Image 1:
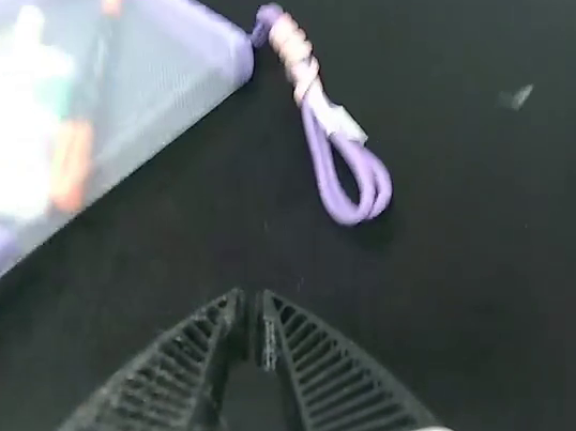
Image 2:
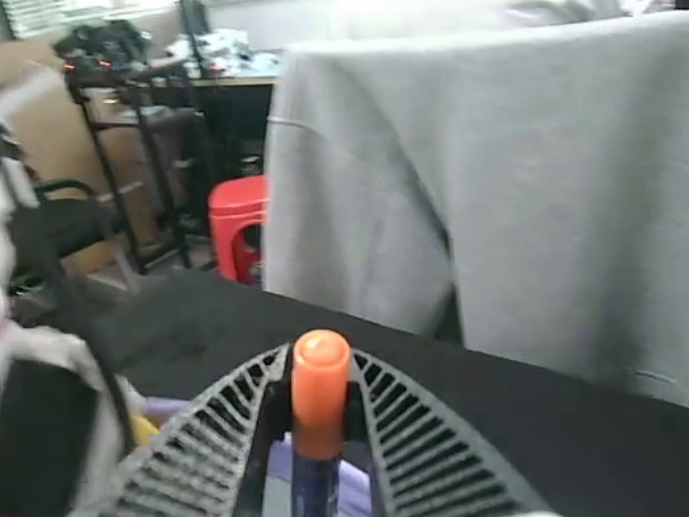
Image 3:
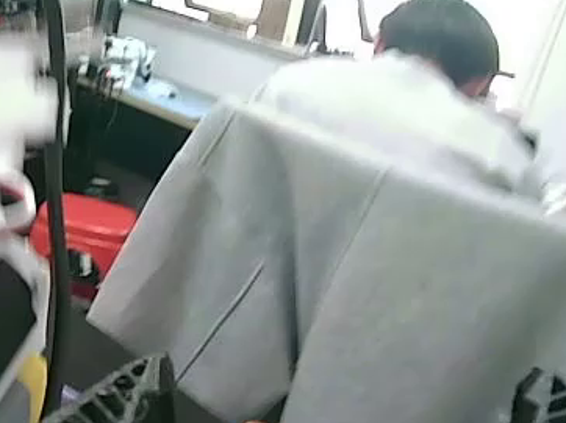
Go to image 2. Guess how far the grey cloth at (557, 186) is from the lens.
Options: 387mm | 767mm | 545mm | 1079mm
545mm
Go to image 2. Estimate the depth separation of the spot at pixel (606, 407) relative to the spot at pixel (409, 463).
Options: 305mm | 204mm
305mm
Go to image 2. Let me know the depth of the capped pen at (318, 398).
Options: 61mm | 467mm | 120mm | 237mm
120mm
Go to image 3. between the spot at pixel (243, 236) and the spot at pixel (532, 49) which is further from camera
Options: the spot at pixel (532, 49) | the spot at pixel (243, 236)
the spot at pixel (532, 49)
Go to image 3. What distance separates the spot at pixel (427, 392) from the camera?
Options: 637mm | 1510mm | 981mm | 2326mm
637mm
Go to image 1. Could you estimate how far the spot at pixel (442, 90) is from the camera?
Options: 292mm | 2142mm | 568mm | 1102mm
292mm
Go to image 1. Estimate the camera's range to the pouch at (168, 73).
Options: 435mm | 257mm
257mm
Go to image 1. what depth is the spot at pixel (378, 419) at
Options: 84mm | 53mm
84mm
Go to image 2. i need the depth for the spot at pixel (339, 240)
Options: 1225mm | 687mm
687mm
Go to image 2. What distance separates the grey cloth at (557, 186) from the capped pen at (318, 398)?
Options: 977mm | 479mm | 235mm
479mm
